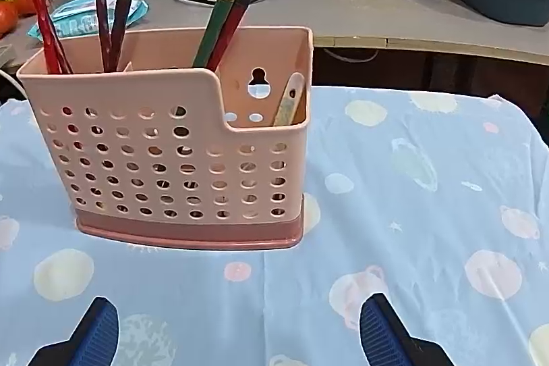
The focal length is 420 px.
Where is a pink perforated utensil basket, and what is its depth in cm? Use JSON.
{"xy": [167, 154], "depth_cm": 25.5}
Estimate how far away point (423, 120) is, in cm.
40.8
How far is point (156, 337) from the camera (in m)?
0.26
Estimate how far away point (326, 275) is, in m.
0.29
